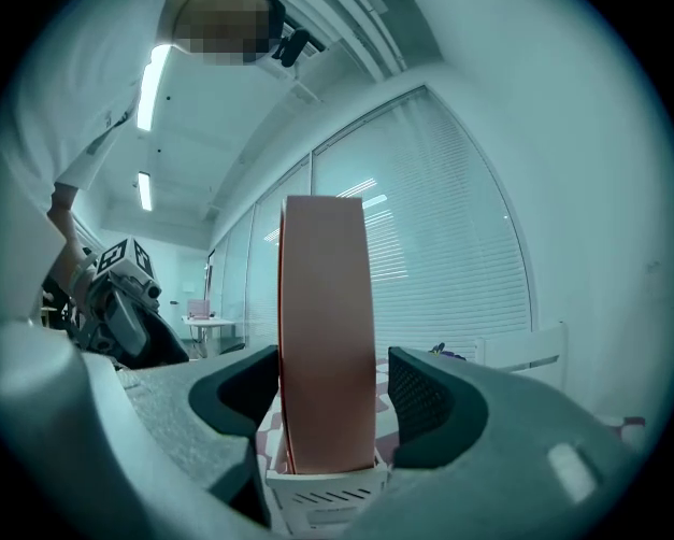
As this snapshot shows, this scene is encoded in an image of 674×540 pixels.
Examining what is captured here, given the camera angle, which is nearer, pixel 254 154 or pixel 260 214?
pixel 260 214

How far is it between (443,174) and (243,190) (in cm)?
259.2

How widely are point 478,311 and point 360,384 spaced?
0.667 meters

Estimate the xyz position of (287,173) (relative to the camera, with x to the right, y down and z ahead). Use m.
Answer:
(-0.492, -0.970, 1.441)

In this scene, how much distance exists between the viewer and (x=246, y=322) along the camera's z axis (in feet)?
5.141

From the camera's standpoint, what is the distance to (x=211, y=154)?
1.790 m

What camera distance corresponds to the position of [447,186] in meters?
0.610

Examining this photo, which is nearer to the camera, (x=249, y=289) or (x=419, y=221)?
(x=419, y=221)

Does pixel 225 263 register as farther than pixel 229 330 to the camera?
Yes

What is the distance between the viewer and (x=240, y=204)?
6.919 feet

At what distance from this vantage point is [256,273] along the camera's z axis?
154.0 cm

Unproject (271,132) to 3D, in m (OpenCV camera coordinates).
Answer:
(-0.891, -1.900, 1.727)

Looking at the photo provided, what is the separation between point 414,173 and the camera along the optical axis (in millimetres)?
715

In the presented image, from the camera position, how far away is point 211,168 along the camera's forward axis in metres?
2.026

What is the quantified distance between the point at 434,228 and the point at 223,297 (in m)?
2.663

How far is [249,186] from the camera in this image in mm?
1982

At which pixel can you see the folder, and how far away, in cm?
[324, 318], 9.0 cm

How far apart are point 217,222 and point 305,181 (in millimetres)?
2769
